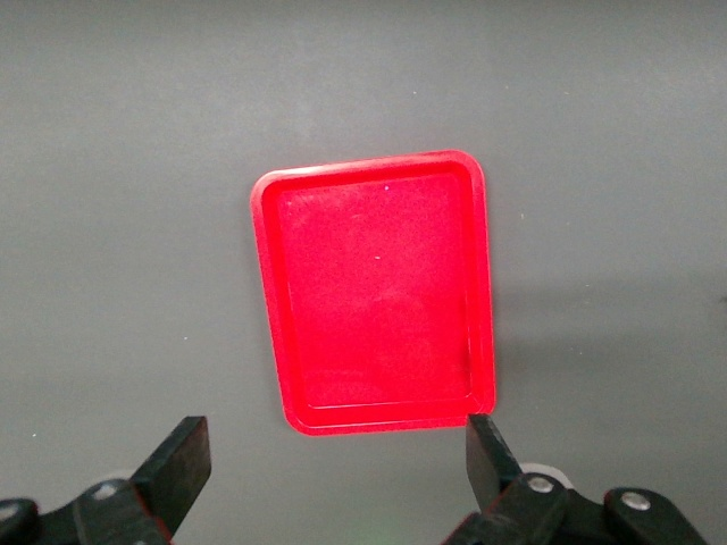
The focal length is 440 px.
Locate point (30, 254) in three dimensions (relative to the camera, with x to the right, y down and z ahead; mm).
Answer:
(-436, -29, 564)

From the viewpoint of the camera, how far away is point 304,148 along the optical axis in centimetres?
51.6

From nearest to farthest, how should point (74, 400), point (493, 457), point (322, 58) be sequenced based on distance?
point (493, 457) < point (322, 58) < point (74, 400)

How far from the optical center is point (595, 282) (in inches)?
20.78

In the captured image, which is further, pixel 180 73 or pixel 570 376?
pixel 570 376

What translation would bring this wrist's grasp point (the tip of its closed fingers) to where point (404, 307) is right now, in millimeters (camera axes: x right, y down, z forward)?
(57, -25, 383)

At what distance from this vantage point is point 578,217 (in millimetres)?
514

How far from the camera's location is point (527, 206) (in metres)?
0.514

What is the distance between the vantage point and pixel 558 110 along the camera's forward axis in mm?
491

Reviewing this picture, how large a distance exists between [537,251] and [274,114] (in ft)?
1.149

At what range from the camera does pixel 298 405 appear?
56.9 centimetres

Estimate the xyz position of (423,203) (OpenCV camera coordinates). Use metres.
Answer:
(0.066, -0.087, 0.520)

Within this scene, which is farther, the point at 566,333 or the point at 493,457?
the point at 566,333

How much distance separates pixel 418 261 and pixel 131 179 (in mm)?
366

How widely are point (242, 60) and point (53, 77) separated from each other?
23.0 cm

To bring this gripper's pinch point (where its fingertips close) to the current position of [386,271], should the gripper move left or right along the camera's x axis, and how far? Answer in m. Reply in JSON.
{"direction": "right", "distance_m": 0.034}

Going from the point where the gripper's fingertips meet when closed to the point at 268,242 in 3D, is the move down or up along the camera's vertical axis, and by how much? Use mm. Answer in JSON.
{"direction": "up", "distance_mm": 104}

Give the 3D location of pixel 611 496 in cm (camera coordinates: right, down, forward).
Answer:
(5.6, 5.0, 9.9)

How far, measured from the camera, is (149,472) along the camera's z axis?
0.116 metres

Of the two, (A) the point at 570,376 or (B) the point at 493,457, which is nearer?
(B) the point at 493,457

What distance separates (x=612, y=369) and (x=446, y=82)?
1.326 feet

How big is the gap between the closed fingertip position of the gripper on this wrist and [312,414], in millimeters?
431

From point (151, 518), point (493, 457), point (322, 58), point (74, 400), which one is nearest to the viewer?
point (151, 518)

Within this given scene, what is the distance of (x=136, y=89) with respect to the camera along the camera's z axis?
514 mm

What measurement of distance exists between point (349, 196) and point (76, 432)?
0.507 metres

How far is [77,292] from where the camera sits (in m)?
0.571

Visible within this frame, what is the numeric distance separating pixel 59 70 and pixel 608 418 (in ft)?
2.618
